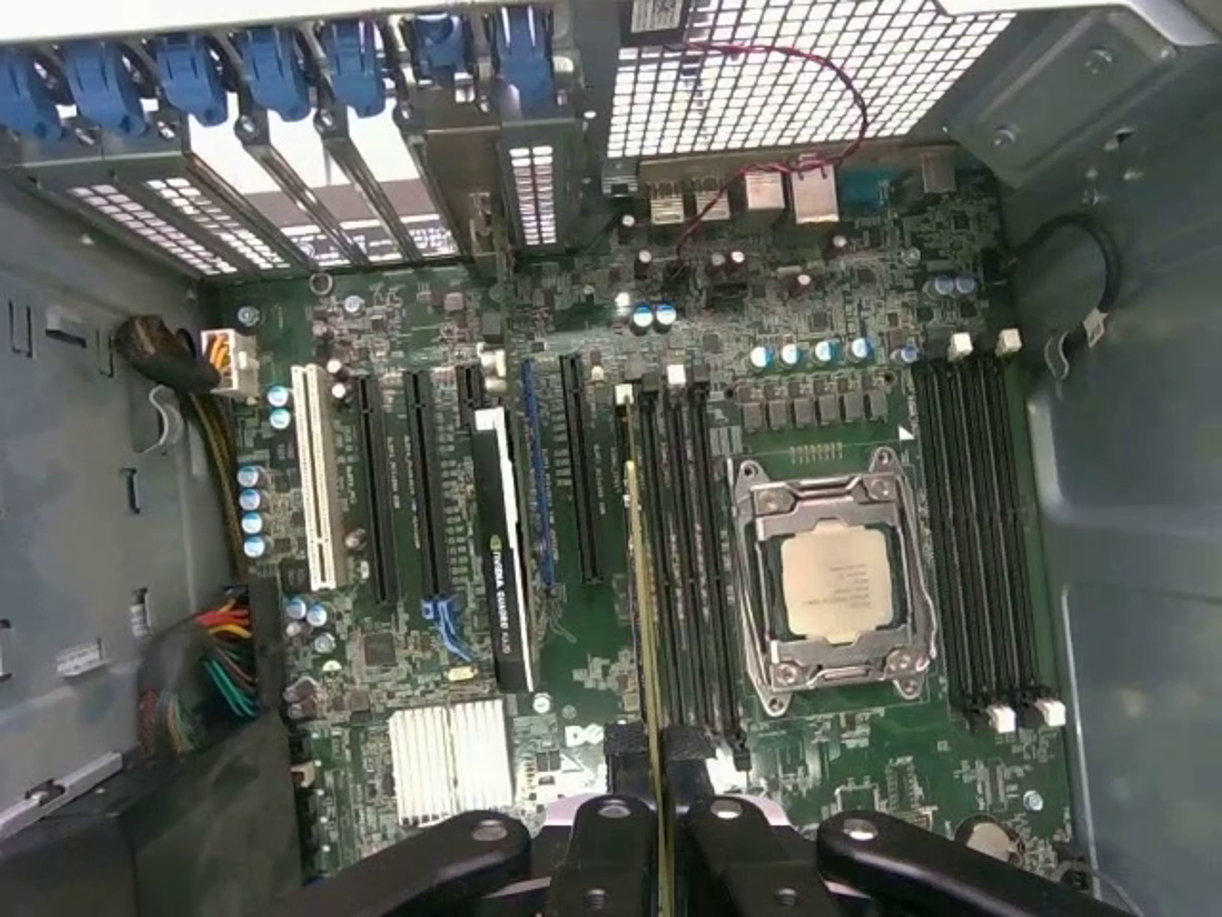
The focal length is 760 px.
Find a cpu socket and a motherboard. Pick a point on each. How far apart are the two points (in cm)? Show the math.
Cpu socket: at (829, 572), depth ≈ 29.9 cm
Motherboard: at (711, 486), depth ≈ 30.3 cm
Difference in the image plane ≈ 5.8 cm
Depth difference = 30.3 − 29.9 = 0.4 cm
Straight-line distance = √(difference in the image plane² + depth difference²) = √(5.8² + 0.4²) = 5.8 cm
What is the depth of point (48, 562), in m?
0.197
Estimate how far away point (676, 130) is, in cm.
25.3
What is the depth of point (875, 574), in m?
0.300
